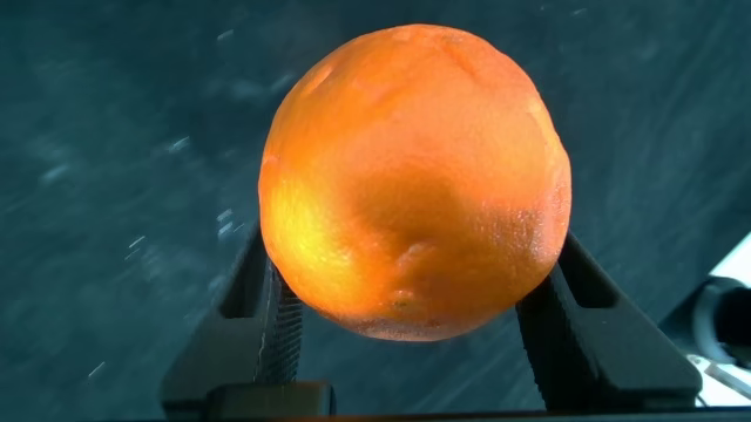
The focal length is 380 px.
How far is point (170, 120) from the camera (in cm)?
12.8
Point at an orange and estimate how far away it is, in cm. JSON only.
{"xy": [415, 178], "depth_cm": 5.6}
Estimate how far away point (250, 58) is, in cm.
13.4
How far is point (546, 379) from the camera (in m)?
0.078
